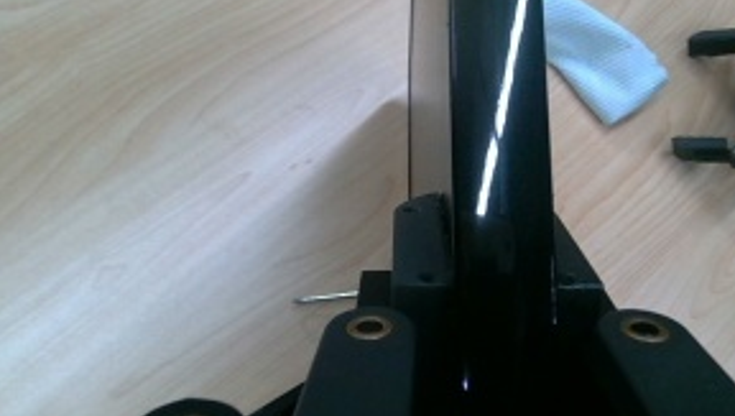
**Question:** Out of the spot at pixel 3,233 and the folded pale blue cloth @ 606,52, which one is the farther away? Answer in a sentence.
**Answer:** Ranking the spot at pixel 3,233 and the folded pale blue cloth @ 606,52 by depth, the farther comes out as the folded pale blue cloth @ 606,52.

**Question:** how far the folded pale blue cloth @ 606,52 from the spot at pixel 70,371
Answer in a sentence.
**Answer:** The segment joining the folded pale blue cloth @ 606,52 and the spot at pixel 70,371 has a length of 41.0 cm.

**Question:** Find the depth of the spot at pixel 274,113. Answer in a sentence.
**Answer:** In camera coordinates, the spot at pixel 274,113 has a depth of 37.7 cm.

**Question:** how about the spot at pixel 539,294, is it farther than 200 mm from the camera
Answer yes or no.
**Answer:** no

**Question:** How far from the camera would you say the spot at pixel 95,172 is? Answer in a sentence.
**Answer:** The spot at pixel 95,172 lies at roughly 34.9 cm from the camera.

